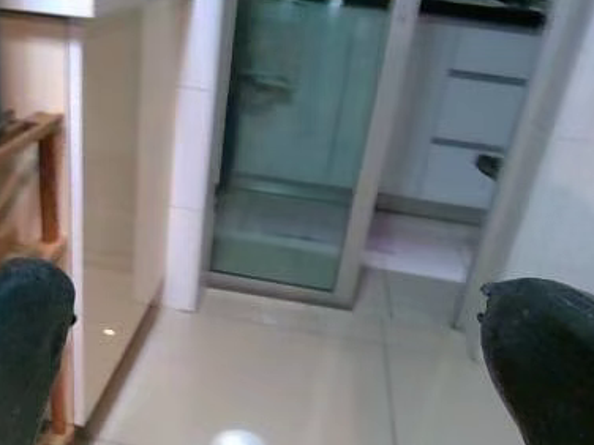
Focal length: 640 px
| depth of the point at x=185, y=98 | 1.3 metres |
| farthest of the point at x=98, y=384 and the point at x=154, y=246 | the point at x=154, y=246 |
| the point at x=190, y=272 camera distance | 1.4 metres |
